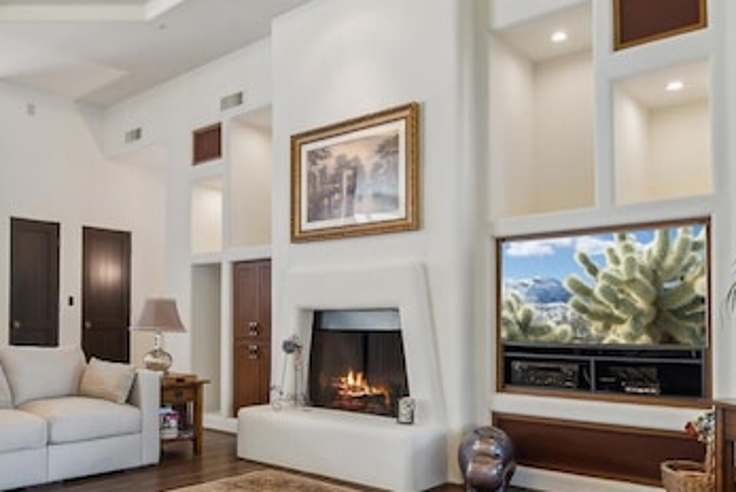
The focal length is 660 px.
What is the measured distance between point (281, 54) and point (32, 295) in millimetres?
3952

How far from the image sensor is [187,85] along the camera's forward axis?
7.21 meters

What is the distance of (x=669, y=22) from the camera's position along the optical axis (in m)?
4.35

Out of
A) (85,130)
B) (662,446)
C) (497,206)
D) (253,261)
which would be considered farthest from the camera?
(85,130)

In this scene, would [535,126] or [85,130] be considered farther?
[85,130]

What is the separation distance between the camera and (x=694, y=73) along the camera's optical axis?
4484 mm

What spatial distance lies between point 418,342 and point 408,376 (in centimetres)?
30

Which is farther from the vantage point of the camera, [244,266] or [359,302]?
[244,266]

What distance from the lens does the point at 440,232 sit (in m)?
4.80

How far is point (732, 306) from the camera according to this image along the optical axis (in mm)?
3824

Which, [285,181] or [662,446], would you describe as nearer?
[662,446]

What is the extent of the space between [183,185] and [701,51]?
4851mm

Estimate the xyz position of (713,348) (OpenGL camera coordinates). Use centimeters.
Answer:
(190, -60, -398)

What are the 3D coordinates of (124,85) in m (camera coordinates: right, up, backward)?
(-2.81, 1.82, -7.46)

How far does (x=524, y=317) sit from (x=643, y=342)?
742 mm

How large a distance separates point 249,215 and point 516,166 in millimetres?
2759

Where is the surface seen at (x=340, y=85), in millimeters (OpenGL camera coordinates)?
(-253, 1261, -5474)

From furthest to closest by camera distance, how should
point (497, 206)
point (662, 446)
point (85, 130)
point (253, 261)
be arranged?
point (85, 130) > point (253, 261) > point (497, 206) > point (662, 446)

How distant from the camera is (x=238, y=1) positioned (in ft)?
18.5

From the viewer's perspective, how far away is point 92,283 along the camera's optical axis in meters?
7.72

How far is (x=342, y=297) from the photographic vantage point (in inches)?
202

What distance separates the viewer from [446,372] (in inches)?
184

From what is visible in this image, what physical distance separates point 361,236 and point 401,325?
823 millimetres
